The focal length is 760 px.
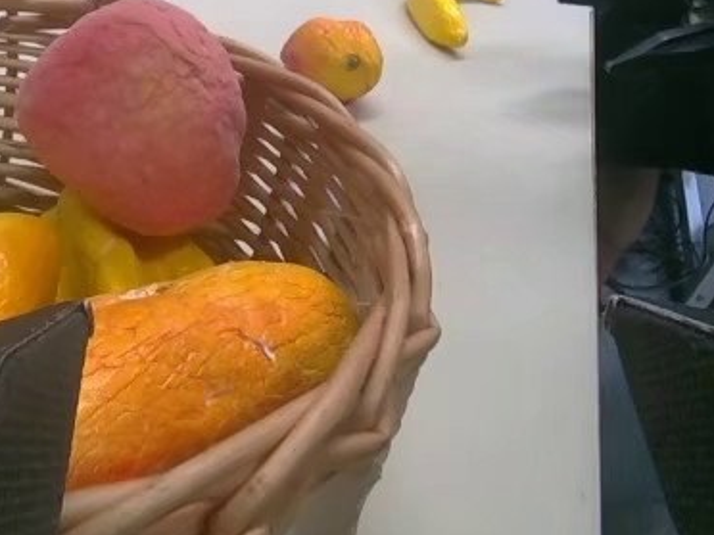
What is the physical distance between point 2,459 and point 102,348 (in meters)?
0.069

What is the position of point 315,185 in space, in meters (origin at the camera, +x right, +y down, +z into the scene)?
(-0.012, -0.022, 0.207)

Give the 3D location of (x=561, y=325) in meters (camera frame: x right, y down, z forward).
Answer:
(0.083, 0.024, 0.327)

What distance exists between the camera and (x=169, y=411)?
13.2cm

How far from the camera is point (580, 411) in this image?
290mm

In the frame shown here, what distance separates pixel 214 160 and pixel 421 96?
30.8cm

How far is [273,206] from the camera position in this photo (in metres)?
0.225

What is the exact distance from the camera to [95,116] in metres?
0.175

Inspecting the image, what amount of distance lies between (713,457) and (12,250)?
0.499 feet

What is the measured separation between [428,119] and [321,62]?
0.248ft

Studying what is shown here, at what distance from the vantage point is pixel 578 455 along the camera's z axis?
27.2cm

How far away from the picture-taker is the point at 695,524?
8.7cm

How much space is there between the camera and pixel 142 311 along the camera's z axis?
14.4 cm

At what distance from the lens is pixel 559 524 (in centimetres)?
24.6

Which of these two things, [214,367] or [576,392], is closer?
[214,367]

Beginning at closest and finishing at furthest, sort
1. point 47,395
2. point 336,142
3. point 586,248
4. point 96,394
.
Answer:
1. point 47,395
2. point 96,394
3. point 336,142
4. point 586,248

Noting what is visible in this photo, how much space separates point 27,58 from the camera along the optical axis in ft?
0.775

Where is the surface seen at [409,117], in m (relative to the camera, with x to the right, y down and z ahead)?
(0.029, -0.086, 0.446)

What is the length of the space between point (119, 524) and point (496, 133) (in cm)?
39.8

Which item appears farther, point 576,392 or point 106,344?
point 576,392

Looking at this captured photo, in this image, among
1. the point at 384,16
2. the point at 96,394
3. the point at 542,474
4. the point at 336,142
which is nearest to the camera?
the point at 96,394

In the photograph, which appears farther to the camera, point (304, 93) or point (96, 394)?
point (304, 93)

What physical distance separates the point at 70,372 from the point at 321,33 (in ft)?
1.159
